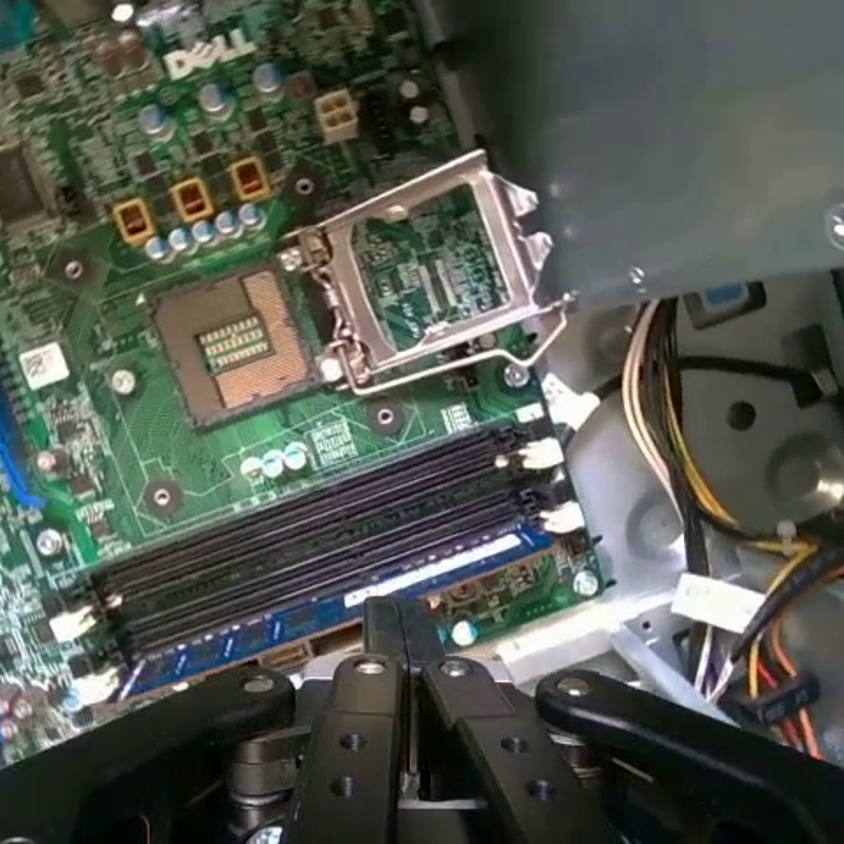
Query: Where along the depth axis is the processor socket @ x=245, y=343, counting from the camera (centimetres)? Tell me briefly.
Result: In this image, the depth of the processor socket @ x=245, y=343 is roughly 21.5 centimetres.
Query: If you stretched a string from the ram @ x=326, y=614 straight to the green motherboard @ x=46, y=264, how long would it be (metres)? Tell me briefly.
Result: The segment joining the ram @ x=326, y=614 and the green motherboard @ x=46, y=264 has a length of 0.135 metres.
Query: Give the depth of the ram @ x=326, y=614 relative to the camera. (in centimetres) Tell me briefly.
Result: Looking through the camera, the ram @ x=326, y=614 is about 20.3 centimetres away.
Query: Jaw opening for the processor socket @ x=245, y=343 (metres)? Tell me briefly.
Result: The width across the processor socket @ x=245, y=343 works out to 0.039 metres.
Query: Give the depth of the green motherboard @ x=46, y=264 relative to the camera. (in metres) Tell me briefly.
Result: The green motherboard @ x=46, y=264 lies at roughly 0.211 metres from the camera.
